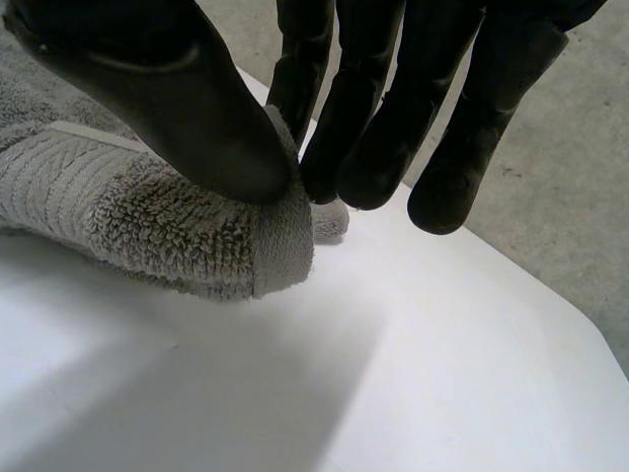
camera depth of the surface at (x=122, y=349) (inches): 5.8
camera depth of the surface at (x=422, y=278) (inches): 13.9
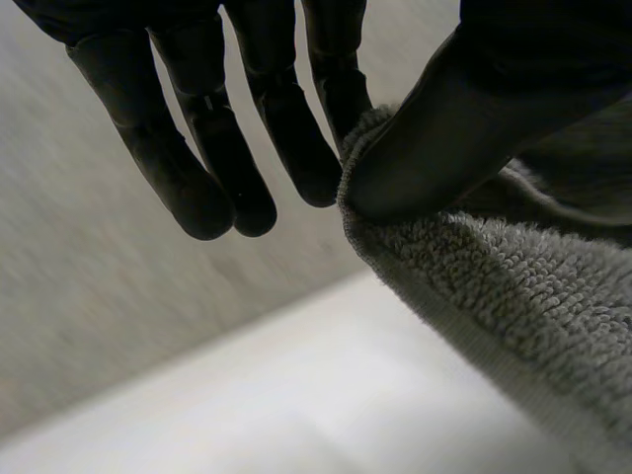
camera depth of the surface at (x=302, y=230) (inches): 26.9
camera depth of the surface at (x=51, y=162) (inches): 20.7
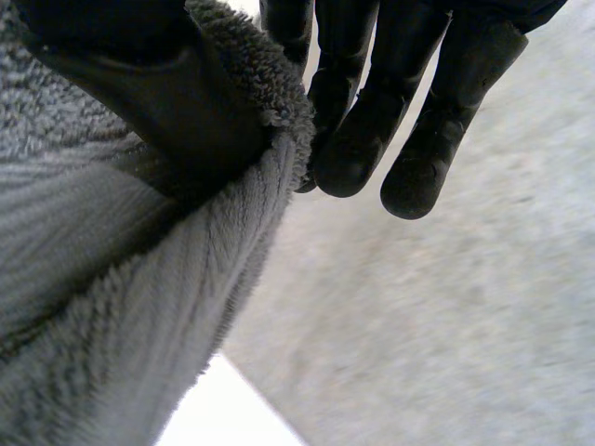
camera depth of the surface at (x=265, y=314) (inches): 29.6
camera depth of the surface at (x=592, y=301) (inches): 20.9
